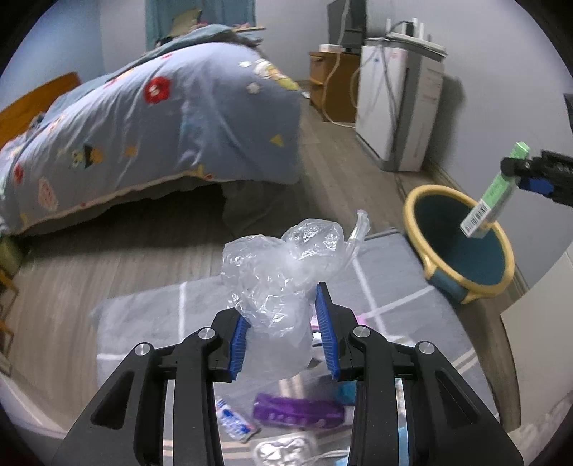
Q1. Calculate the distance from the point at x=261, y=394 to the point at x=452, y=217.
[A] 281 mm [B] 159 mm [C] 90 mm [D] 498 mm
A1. D

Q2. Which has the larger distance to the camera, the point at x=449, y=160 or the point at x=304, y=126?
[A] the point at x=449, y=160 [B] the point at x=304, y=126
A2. B

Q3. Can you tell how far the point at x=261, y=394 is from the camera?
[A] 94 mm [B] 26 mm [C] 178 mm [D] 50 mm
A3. C

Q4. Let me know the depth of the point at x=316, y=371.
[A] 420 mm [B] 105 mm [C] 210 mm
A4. C

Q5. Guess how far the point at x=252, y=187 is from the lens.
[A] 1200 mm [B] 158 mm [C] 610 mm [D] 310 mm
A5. C

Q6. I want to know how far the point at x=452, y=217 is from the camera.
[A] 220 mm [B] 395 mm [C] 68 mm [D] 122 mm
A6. B

